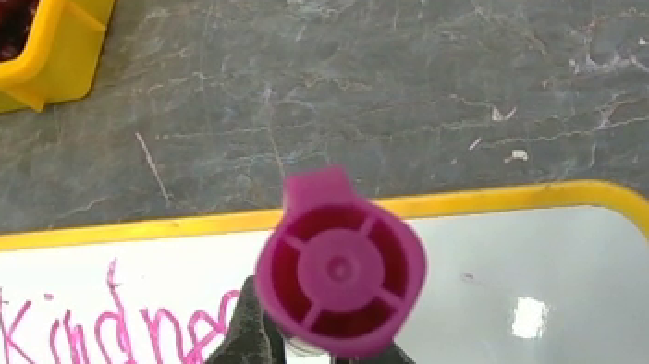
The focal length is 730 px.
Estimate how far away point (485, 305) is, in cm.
18.7
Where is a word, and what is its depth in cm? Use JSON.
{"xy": [74, 351], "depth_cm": 25.5}
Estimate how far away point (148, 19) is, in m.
0.511
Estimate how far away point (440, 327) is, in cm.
19.4
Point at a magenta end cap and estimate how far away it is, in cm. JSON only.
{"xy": [341, 265], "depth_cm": 8.3}
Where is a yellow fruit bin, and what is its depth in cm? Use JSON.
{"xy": [54, 71], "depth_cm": 48.5}
